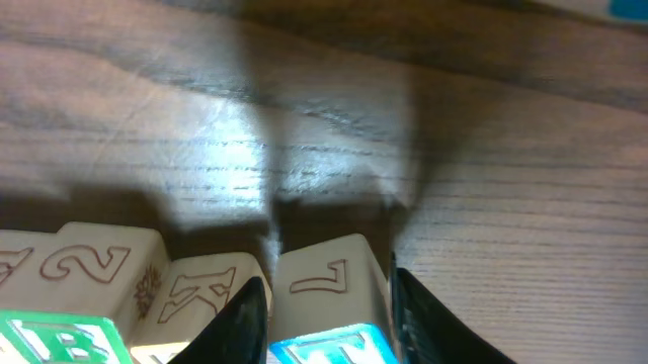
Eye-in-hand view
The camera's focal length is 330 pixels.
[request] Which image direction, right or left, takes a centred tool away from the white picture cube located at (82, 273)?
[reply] Right
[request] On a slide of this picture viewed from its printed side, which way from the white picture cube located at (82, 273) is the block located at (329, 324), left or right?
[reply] Right
